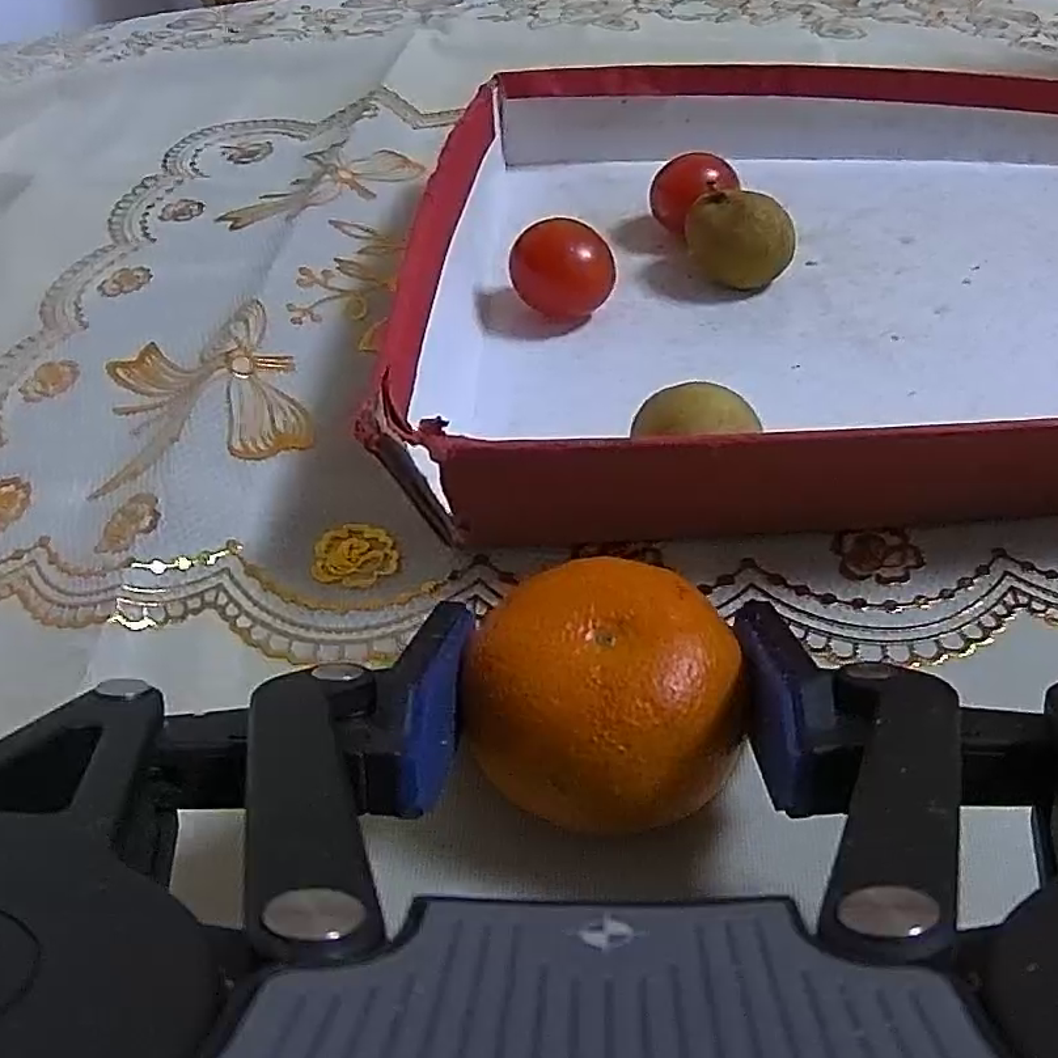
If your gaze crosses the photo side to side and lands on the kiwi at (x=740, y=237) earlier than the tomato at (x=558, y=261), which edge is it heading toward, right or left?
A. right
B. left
B
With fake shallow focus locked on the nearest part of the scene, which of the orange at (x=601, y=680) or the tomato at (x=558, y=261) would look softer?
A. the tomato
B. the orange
A
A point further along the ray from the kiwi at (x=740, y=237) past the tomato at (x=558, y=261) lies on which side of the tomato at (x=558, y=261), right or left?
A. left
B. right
A
